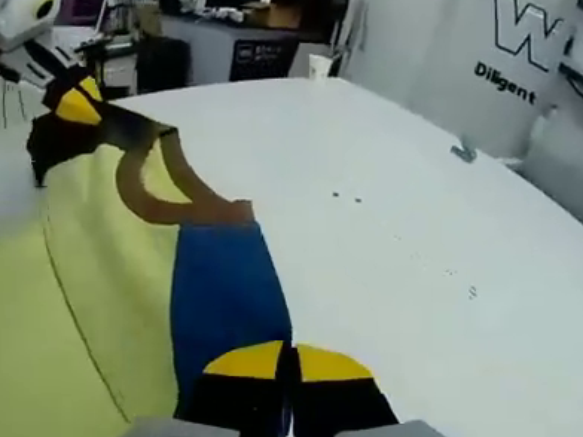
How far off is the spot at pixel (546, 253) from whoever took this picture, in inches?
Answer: 17.6 inches.
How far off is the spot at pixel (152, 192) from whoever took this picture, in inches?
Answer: 8.9 inches.
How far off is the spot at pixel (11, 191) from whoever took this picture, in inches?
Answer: 11.8 inches.
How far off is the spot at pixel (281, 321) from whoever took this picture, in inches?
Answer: 5.5 inches.
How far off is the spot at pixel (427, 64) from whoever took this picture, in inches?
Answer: 83.8 inches.
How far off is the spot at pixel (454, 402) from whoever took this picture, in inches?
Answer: 8.9 inches.
